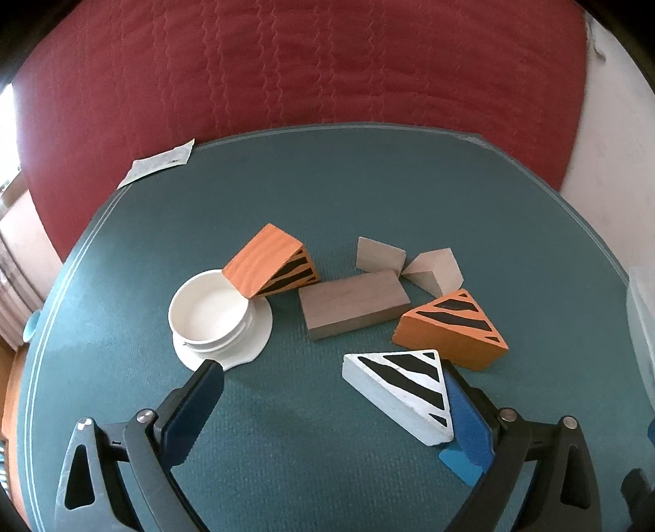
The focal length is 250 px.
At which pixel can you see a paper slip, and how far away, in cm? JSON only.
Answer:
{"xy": [157, 163], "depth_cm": 33.3}

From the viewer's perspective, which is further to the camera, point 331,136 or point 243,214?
point 331,136

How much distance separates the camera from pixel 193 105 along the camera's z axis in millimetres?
321

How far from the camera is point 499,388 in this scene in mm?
100

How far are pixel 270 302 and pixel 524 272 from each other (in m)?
0.19

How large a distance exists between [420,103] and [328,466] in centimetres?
49.8

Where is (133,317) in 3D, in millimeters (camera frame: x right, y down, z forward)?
(-138, 33, 140)

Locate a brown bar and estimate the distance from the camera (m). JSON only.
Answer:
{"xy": [351, 305], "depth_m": 0.133}

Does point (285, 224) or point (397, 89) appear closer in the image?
point (285, 224)

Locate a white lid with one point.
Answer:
(207, 314)

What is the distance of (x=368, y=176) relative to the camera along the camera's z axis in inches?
10.25

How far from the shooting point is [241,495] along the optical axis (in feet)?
0.23

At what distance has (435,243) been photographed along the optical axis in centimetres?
18.2

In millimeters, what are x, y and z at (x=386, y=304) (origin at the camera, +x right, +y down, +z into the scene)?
(31, 20, 132)

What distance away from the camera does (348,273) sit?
162 mm

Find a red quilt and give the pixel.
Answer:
(305,60)

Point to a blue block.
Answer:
(461, 459)

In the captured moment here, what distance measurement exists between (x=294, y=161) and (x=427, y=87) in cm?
28.7

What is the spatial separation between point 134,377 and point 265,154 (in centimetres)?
30.1

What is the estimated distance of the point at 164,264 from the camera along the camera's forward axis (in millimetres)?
175

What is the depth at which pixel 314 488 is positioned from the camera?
74 millimetres
